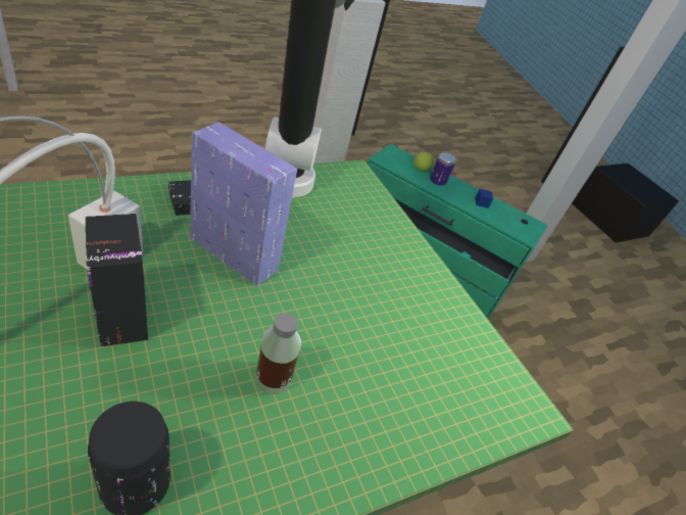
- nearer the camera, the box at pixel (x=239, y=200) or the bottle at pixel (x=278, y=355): the bottle
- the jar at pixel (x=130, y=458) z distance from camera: 0.475 metres
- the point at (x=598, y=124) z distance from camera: 1.982 metres
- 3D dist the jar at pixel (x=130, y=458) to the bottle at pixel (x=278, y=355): 0.215 metres
